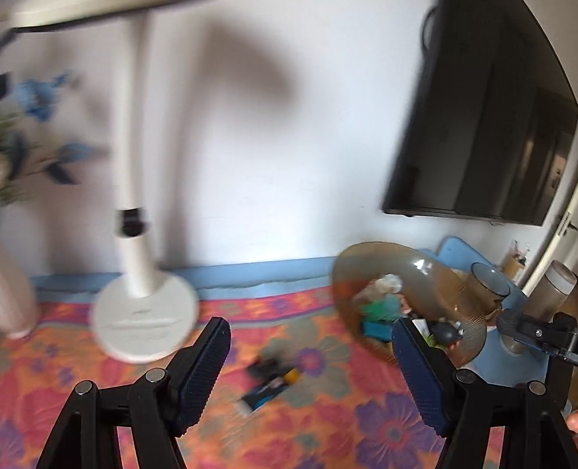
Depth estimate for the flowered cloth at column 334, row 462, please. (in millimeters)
Roughly 205 mm.
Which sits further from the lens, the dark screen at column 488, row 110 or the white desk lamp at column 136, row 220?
The farther one is the dark screen.
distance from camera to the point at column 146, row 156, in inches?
The point at column 146, row 156 sits about 13.0 in away.
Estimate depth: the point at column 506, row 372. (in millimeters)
About 322 mm.
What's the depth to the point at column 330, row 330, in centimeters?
It's 37.3 cm away.
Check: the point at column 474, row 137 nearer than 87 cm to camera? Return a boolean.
true
